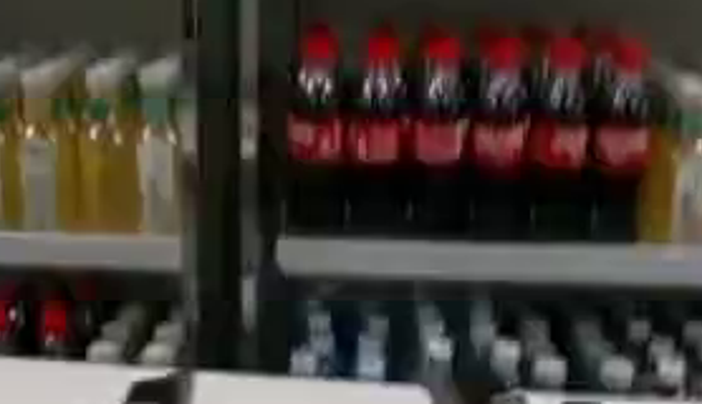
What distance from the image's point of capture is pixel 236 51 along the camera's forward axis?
86.8 cm

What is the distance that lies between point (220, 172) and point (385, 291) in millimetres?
405

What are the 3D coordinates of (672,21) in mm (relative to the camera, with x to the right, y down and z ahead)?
(471, -264, 1261)

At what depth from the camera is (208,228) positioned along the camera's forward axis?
896mm

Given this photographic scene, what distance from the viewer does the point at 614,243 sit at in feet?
3.289

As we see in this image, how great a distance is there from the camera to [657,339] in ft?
3.630

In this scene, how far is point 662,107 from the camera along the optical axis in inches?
39.84

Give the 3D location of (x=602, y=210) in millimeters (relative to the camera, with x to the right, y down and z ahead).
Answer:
(297, 11, 1014)

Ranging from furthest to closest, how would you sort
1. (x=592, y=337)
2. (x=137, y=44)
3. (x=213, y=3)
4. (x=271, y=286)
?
1. (x=137, y=44)
2. (x=592, y=337)
3. (x=271, y=286)
4. (x=213, y=3)

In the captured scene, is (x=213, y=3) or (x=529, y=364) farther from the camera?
(x=529, y=364)

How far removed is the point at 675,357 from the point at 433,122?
0.433 meters

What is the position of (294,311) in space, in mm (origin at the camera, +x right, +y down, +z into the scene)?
(-79, 149, 1136)

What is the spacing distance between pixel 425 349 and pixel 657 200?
327mm

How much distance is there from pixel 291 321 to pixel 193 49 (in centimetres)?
41.7

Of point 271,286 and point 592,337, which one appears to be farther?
point 592,337

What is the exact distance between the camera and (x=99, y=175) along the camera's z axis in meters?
1.005

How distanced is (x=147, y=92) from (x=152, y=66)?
50 millimetres

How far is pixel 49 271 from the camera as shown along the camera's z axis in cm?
117.1

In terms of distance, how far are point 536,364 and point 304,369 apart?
283 millimetres

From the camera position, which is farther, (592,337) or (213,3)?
(592,337)

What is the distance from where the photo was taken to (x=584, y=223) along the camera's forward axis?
39.93 inches

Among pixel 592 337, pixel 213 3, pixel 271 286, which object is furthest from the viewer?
pixel 592 337

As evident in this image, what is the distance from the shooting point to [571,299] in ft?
4.037
